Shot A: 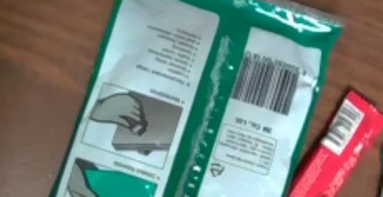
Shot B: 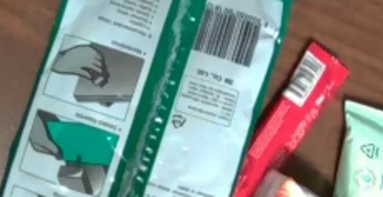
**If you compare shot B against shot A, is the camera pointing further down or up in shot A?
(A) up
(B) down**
(A) up

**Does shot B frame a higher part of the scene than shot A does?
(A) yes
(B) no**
(B) no

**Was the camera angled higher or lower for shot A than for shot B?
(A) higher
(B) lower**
(A) higher

